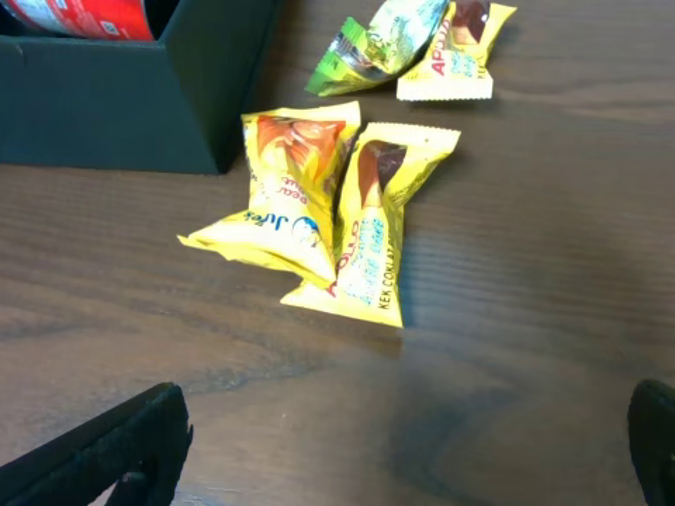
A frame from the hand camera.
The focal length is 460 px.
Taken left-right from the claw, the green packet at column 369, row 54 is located 2 centimeters left.
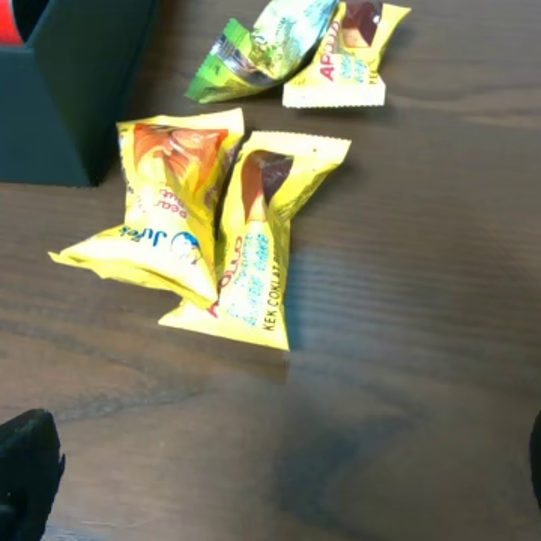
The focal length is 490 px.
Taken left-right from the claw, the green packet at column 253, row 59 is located 2 centimeters left.
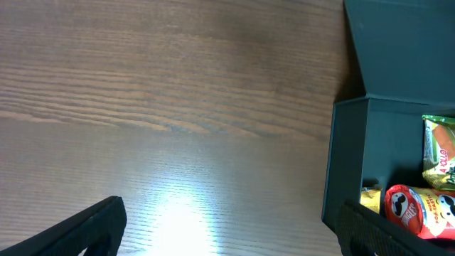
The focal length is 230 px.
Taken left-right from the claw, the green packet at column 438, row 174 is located 30 centimeters right.
